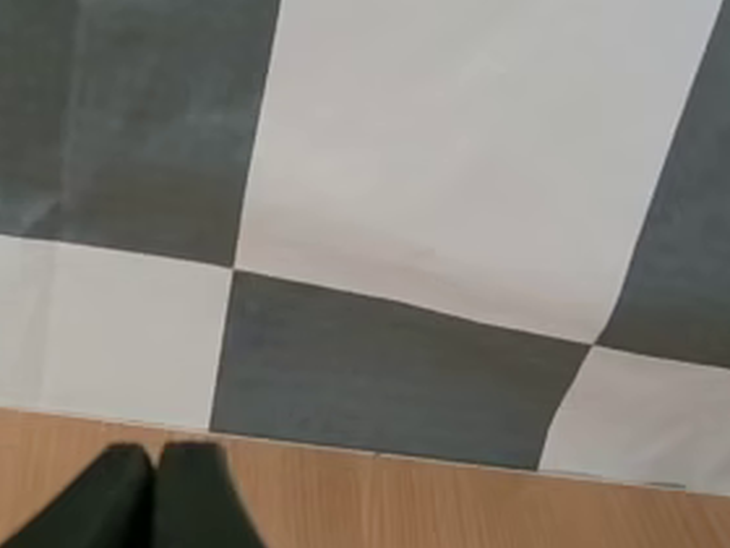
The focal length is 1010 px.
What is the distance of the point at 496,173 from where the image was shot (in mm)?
408

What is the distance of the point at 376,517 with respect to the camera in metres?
0.446

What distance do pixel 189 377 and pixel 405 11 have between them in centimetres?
18.9

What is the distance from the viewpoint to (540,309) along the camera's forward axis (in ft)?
1.442

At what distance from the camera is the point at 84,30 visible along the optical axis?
1.238ft

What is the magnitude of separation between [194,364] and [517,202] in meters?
0.159

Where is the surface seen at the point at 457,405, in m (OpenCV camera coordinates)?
(0.040, 0.059, 0.467)

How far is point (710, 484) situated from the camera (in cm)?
50.4

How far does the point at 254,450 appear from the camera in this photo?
46.0 cm

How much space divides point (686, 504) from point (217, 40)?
0.310 metres

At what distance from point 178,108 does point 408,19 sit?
9.6 cm

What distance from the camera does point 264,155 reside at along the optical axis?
0.405m

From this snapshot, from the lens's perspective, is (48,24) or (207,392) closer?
(48,24)

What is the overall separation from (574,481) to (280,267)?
0.587 feet

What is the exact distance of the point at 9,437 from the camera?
0.429 m

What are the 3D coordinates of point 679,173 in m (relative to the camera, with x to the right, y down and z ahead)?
(0.122, -0.040, 0.406)

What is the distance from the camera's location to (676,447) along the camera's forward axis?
0.487m

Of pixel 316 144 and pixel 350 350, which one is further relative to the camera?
pixel 350 350

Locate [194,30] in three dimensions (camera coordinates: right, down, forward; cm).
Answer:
(-6.6, -9.4, 37.9)

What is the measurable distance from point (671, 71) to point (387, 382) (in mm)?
179
